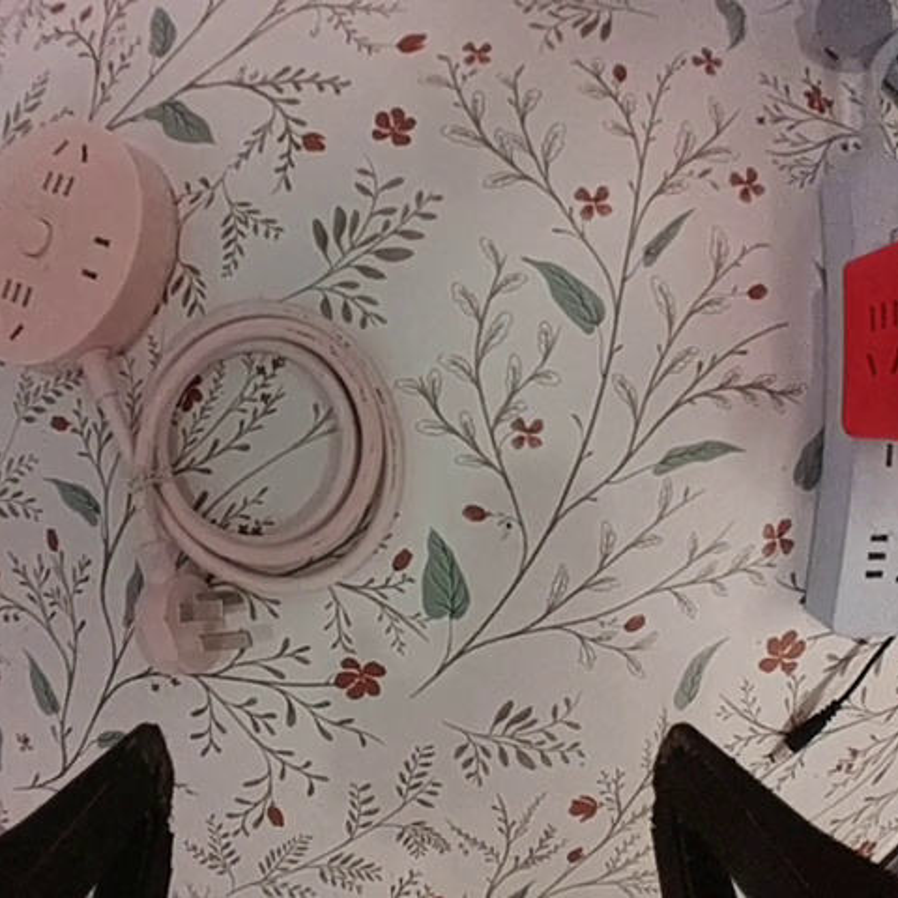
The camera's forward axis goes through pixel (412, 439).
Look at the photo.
Q: how far away is the grey power strip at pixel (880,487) from the gripper's fingertips in x, y and z? use inches and camera axes x right, y down, z forward, measuring from the fingertips.
A: (6.2, -1.4, 3.3)
